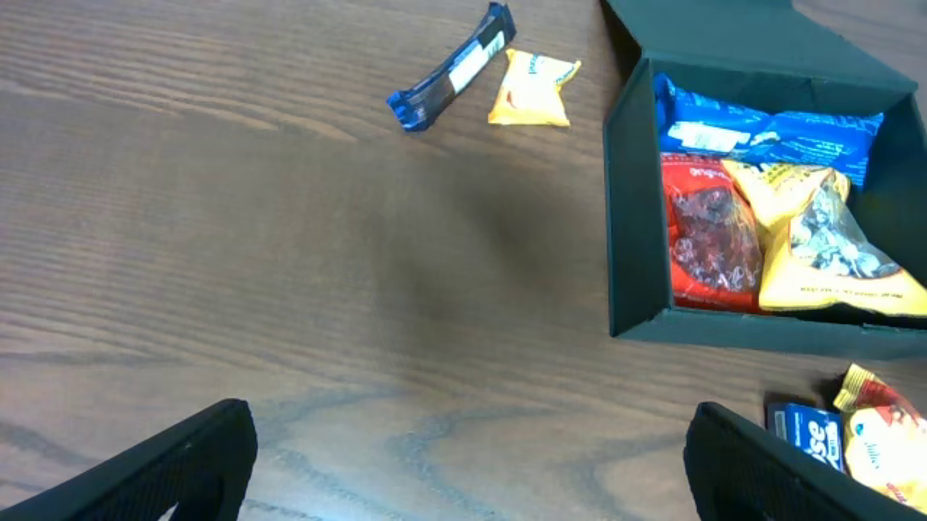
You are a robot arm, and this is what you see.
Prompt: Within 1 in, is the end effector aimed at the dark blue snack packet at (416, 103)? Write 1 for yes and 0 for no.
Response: 0

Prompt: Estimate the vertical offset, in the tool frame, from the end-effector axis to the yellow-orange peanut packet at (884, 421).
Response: Move the gripper 14.8 cm down.

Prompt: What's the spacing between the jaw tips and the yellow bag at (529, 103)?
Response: Looks like 31.5 cm.

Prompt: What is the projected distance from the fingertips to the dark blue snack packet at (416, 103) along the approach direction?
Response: About 29.9 cm along the axis.

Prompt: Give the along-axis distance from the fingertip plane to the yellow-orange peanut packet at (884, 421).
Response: Still 14.9 cm.

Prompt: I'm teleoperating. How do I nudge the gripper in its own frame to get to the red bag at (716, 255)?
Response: Move 16.7 cm to the right, 6.2 cm down and 21.3 cm forward.

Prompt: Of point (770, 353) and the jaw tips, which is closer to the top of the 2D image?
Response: Point (770, 353) is nearer the top of the 2D image than the jaw tips.

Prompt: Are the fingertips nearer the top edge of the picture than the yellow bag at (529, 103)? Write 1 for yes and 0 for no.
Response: 0.

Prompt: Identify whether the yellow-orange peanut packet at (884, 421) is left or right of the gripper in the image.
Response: Right!

